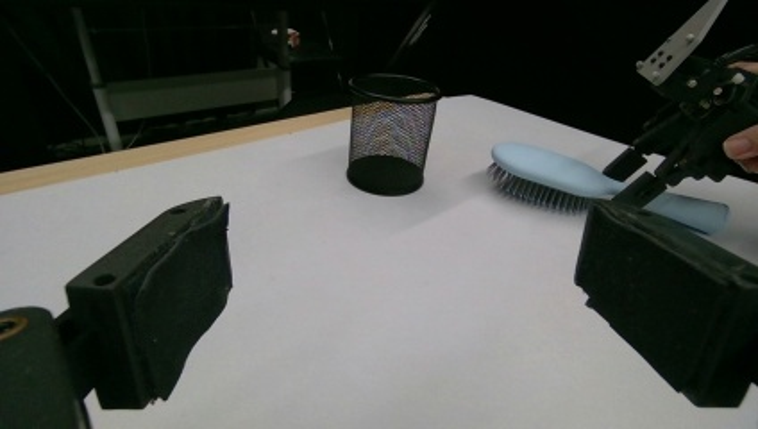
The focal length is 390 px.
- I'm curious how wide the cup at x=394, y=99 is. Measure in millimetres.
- 75 millimetres
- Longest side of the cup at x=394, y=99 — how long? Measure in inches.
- 5.0 inches
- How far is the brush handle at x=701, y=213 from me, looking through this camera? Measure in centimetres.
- 37.8 centimetres
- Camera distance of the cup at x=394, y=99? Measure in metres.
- 0.332 metres
